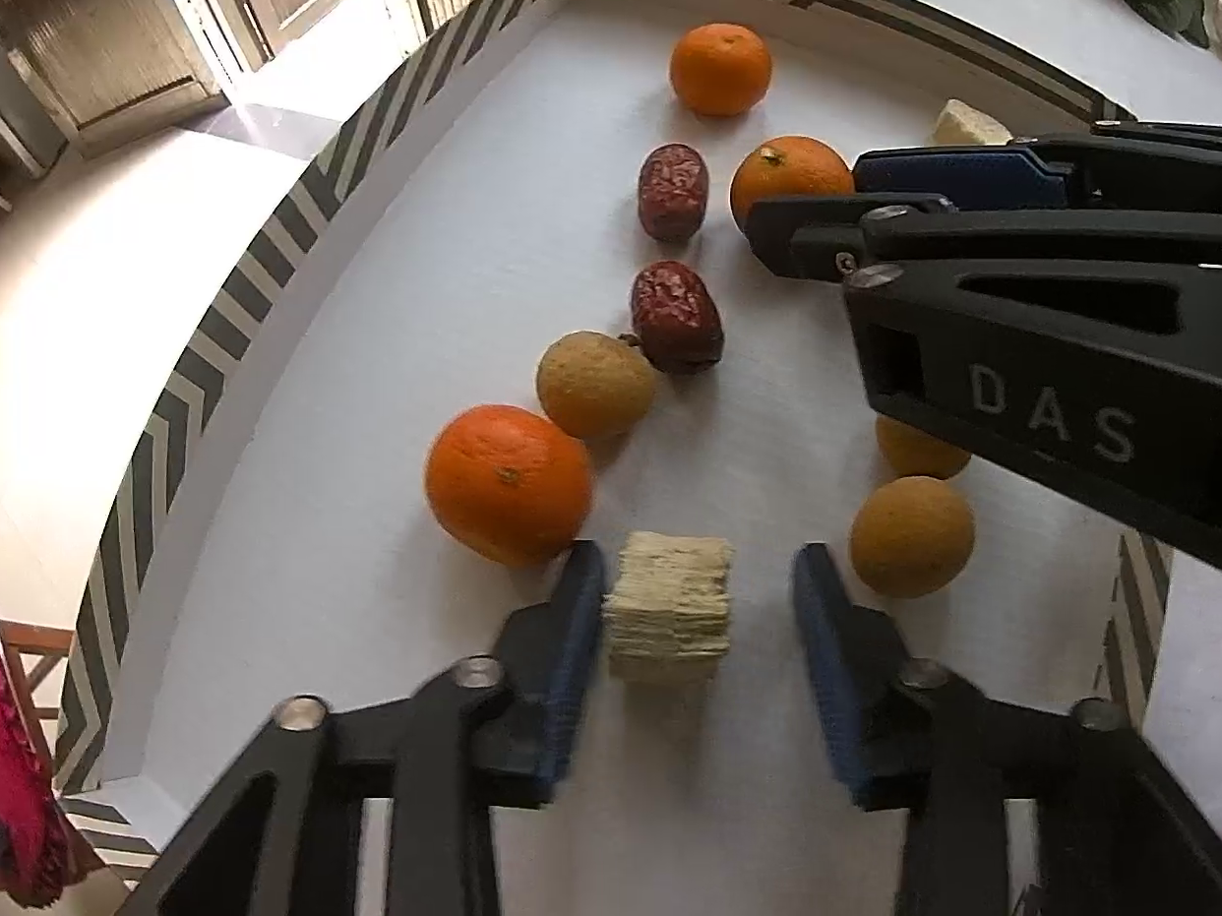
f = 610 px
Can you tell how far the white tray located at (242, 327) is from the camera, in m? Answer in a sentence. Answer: The camera sees the white tray located at (242, 327) at a depth of 0.116 m.
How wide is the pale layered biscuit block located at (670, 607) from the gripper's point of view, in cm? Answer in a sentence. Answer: The width across the pale layered biscuit block located at (670, 607) works out to 2.1 cm.
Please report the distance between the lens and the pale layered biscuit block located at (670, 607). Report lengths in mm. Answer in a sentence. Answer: Along the camera's viewing axis, the pale layered biscuit block located at (670, 607) is 100 mm out.
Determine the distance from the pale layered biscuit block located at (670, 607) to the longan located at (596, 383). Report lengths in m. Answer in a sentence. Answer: As the crow flies, the pale layered biscuit block located at (670, 607) to the longan located at (596, 383) is 0.048 m.
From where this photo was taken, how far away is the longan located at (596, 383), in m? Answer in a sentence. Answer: The longan located at (596, 383) sits 0.123 m from the camera.
